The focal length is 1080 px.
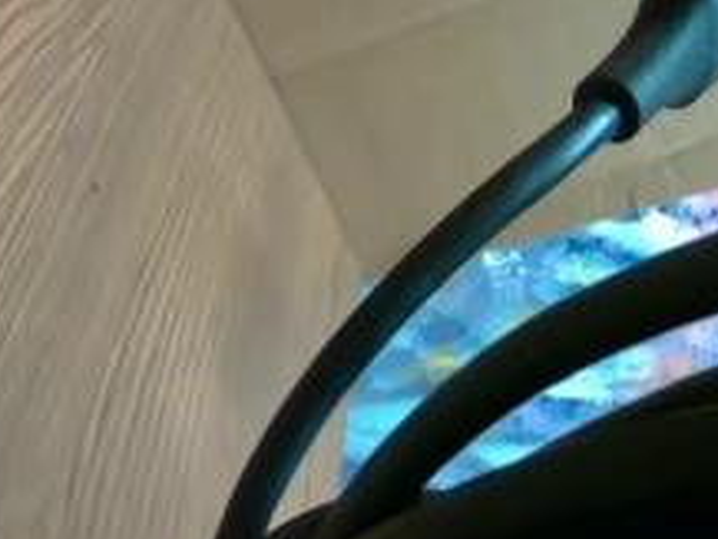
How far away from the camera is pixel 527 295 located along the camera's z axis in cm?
100.2

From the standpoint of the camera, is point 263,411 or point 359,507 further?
point 263,411

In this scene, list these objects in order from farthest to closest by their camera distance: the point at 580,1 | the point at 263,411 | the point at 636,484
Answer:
the point at 580,1, the point at 263,411, the point at 636,484

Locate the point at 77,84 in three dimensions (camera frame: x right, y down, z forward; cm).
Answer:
(-14.8, -9.7, 56.7)

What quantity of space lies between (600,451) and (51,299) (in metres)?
0.44

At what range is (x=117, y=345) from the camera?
1.737 feet

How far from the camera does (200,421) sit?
1.947ft

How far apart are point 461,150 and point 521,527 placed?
2.758 ft

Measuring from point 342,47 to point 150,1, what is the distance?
0.20 meters

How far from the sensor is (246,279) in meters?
0.71

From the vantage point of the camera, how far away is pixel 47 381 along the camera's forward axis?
1.524 ft

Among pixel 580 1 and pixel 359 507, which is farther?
pixel 580 1

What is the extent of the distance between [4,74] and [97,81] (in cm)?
9.0

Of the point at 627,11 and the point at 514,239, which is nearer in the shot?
the point at 627,11

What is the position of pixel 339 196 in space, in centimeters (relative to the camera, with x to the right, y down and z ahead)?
(-1.9, -6.0, 93.4)

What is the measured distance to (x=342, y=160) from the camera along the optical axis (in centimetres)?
91.4

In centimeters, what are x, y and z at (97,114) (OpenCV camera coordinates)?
(-14.1, -8.3, 57.8)

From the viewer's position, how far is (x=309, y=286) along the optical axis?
32.44 inches

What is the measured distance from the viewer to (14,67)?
1.685 ft

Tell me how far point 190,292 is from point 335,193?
0.33m

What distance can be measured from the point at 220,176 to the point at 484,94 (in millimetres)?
257

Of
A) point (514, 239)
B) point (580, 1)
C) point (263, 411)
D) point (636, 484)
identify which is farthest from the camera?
point (514, 239)

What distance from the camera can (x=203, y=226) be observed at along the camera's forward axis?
0.67m
